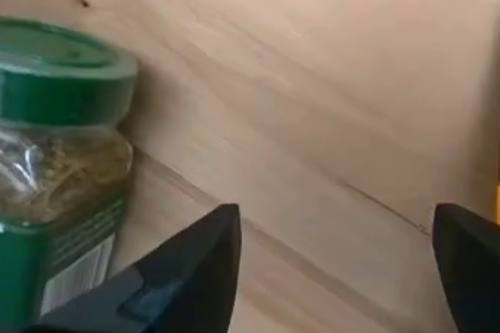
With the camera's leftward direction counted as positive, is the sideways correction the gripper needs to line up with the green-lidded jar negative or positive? Positive
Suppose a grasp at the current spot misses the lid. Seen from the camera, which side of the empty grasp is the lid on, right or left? Left
